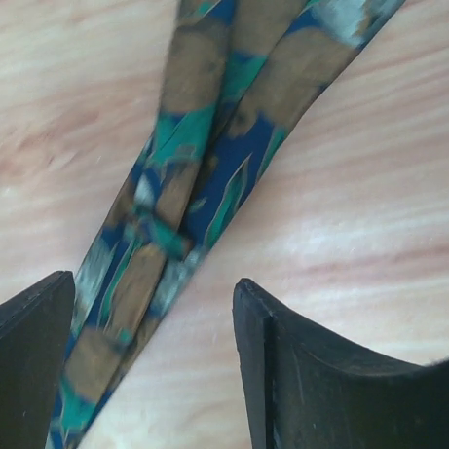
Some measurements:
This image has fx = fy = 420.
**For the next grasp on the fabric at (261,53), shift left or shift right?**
right

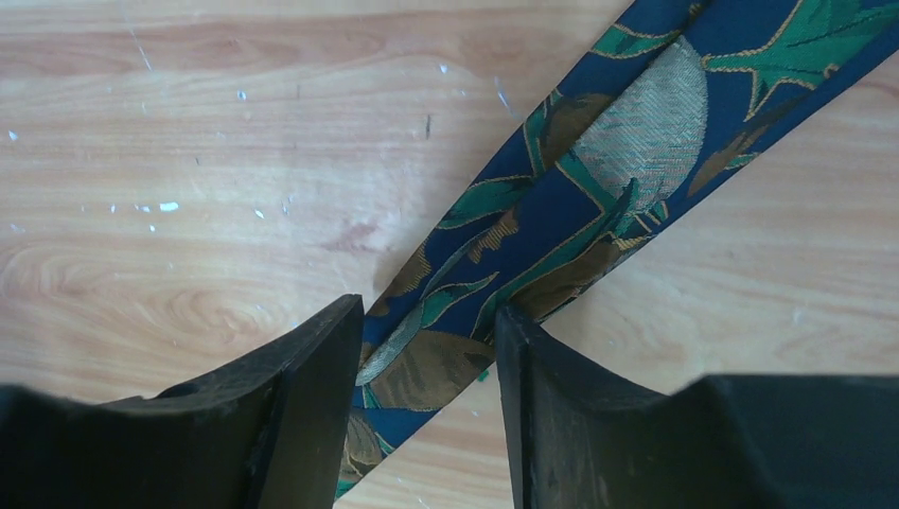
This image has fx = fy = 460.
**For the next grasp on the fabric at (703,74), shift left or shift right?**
right

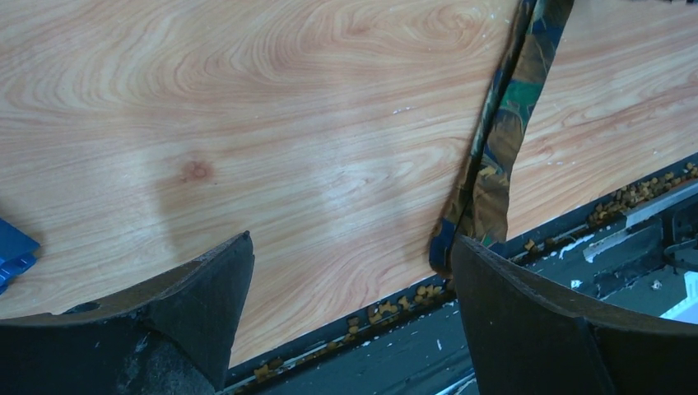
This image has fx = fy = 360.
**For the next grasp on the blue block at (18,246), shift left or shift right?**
left

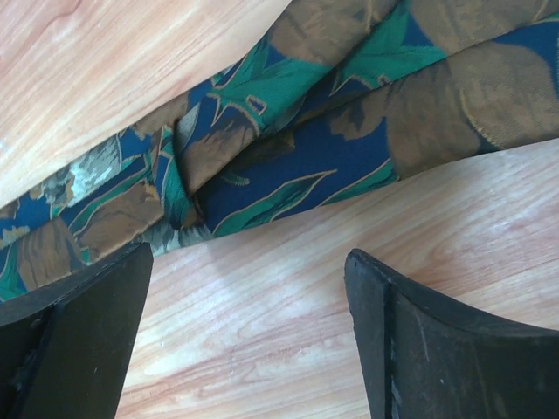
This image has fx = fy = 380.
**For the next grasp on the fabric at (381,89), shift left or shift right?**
right

